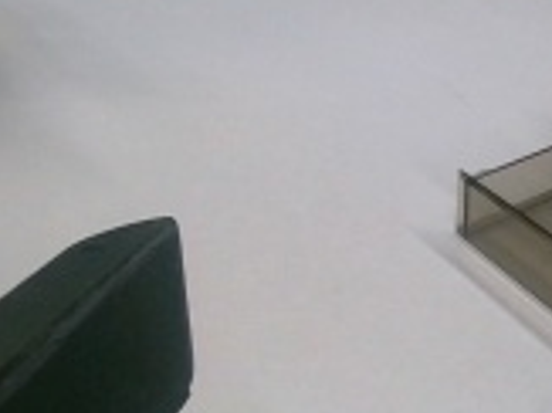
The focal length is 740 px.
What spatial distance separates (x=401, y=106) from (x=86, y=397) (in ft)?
1.14

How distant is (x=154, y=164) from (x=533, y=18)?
0.31m

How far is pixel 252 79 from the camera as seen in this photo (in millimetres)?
442

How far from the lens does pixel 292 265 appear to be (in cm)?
29.1

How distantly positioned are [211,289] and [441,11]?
13.24 inches

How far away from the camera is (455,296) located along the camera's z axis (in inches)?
10.51

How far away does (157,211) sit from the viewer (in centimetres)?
33.0

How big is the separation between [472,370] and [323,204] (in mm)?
113

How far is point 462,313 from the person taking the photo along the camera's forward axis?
25.8cm

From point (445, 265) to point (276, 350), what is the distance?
0.08m

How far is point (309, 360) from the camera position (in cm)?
24.7

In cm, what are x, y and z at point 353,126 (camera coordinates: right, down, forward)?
(4.1, -4.1, 38.4)

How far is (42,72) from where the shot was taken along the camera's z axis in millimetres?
460

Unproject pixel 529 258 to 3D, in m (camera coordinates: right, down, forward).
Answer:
(0.091, 0.019, 0.255)

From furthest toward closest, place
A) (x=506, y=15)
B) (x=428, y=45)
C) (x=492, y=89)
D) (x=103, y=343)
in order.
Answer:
(x=506, y=15) → (x=428, y=45) → (x=492, y=89) → (x=103, y=343)

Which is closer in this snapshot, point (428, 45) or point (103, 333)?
point (103, 333)

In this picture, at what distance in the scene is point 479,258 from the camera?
283 millimetres

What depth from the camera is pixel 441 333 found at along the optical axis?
0.25 metres

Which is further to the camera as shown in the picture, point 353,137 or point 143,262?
point 353,137

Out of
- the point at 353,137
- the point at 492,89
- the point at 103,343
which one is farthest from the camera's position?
the point at 492,89

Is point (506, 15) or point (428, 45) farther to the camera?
point (506, 15)

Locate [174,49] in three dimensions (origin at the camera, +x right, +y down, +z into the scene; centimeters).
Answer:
(-6.1, -9.9, 48.6)
